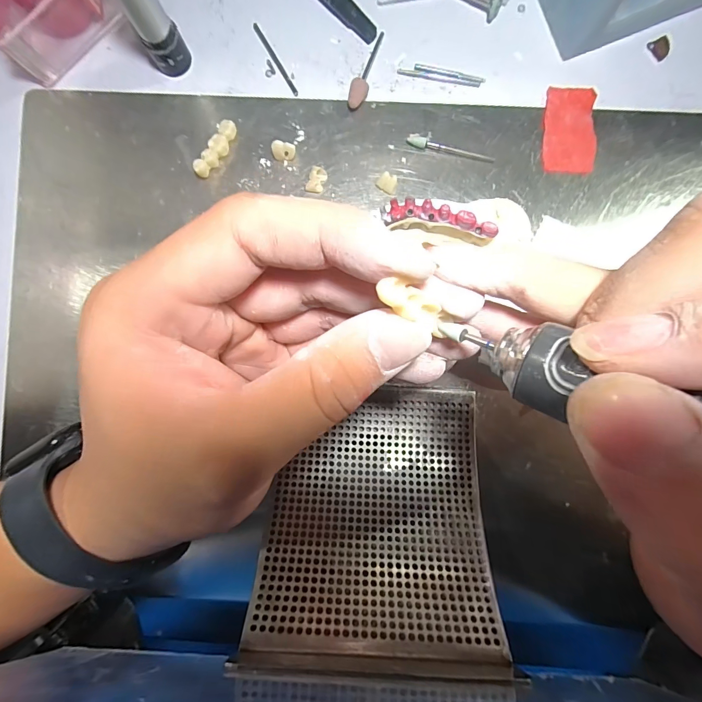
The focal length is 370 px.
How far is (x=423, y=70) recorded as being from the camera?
0.196 metres

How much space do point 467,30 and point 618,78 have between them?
8.3 cm

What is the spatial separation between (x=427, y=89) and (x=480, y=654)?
0.846 ft

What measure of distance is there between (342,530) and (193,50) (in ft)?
0.850

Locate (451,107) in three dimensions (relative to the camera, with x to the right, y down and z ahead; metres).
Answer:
(0.054, -0.129, 0.195)

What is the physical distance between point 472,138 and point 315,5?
0.361ft

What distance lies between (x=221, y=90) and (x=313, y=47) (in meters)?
0.055

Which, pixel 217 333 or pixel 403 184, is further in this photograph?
pixel 403 184

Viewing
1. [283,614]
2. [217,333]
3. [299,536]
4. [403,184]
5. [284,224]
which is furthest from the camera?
[403,184]

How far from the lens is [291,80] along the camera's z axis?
19.7cm

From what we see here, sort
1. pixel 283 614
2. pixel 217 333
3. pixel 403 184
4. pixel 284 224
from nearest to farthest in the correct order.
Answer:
1. pixel 284 224
2. pixel 217 333
3. pixel 283 614
4. pixel 403 184

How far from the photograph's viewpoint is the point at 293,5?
197 mm

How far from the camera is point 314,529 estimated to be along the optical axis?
166mm

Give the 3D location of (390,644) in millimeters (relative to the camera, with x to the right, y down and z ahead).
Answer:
(15, 109, 136)

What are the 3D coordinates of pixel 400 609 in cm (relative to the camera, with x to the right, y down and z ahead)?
(2.0, 10.2, 14.5)

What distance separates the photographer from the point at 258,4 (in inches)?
7.81

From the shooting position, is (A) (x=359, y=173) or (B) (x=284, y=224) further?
(A) (x=359, y=173)

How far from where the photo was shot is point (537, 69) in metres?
0.195

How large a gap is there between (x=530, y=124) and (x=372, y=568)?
233 mm

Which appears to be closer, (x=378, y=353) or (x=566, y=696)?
(x=378, y=353)

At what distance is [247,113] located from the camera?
19.9 centimetres

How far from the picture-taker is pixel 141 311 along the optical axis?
0.093 meters

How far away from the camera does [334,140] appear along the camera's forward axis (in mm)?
196
